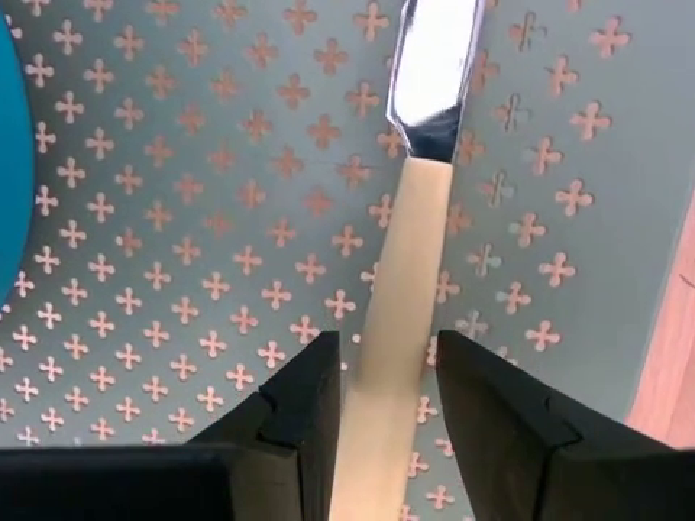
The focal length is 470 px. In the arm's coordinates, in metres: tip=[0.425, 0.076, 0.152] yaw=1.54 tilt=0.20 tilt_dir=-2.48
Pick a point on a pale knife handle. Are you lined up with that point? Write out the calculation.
Pale knife handle: pixel (382, 397)
Where the gripper would land: (385, 346)
Offset right in the picture ≈ 0.000 m
Offset up in the picture ≈ -0.007 m
Picture right, in the arm's axes = (cos(yaw), sin(yaw)) = (cos(1.54), sin(1.54)) = (0.031, 1.000)
Picture up, in the arm's axes = (-sin(yaw), cos(yaw)) = (-1.000, 0.031)
Move = offset right * picture right + offset up * picture up = 0.000 * (0.031, 1.000) + (-0.007) * (-1.000, 0.031) = (0.007, 0.000) m
New position = tip + move = (0.425, 0.076) + (0.007, 0.000) = (0.432, 0.076) m
Length of the move = sqrt(0.007^2 + 0.000^2) = 0.007 m
Lined up (within 0.02 m)? 0.007 < 0.02, so yes
